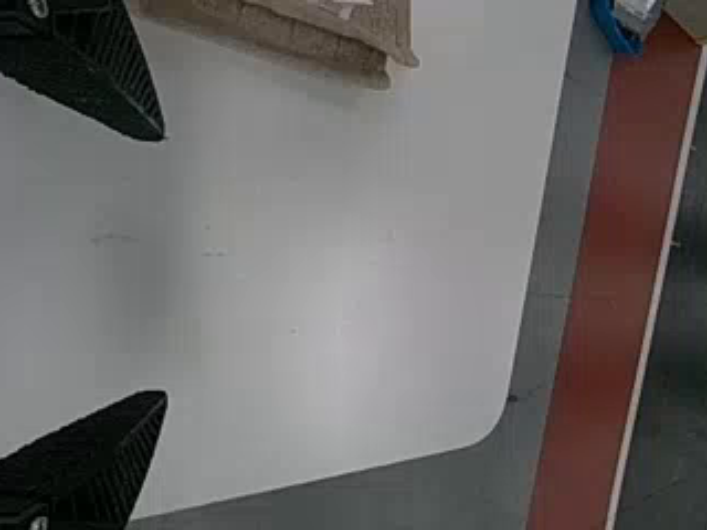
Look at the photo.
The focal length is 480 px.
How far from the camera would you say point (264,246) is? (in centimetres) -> About 26.3 centimetres
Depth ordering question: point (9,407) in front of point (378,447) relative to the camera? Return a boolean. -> True
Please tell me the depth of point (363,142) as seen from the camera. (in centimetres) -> About 28.8 centimetres
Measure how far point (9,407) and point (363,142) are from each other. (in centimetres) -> About 22.0 centimetres
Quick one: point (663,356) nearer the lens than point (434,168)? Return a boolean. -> False
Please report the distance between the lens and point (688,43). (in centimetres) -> About 232.9 centimetres
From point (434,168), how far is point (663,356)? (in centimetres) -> About 307.6 centimetres
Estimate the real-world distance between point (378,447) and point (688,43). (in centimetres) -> About 285.8 centimetres
